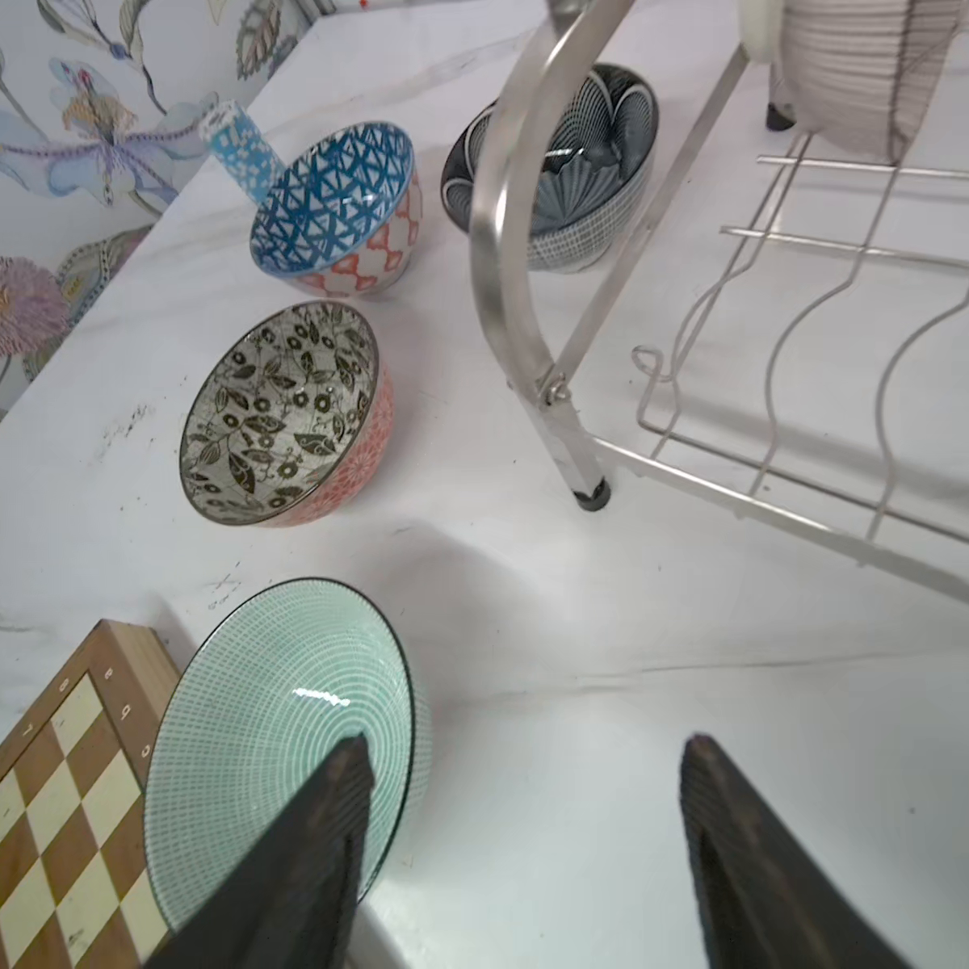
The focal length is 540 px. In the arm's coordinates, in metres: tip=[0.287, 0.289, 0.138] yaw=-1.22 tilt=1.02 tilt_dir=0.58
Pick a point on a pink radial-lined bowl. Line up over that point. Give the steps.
Pink radial-lined bowl: pixel (847, 74)
Where the gripper would land: (633, 774)
Gap right in the picture ≈ 0.103 m
Gap up in the picture ≈ 0.175 m
Picture right, in the arm's axes = (cos(yaw), sin(yaw)) = (cos(-1.22), sin(-1.22)) = (0.344, -0.939)
Picture up, in the arm's axes = (-sin(yaw), cos(yaw)) = (0.939, 0.344)
Move = gap right × picture right + gap up × picture up = 0.103 × (0.344, -0.939) + 0.175 × (0.939, 0.344) = (0.200, -0.037) m
New position = tip + move = (0.287, 0.289) + (0.200, -0.037) = (0.487, 0.252) m
Distance to move = √(0.200² + (-0.037)²) = 0.203 m
Lined up to begin with (within 0.02 m)? 0.203 ≥ 0.02, so no
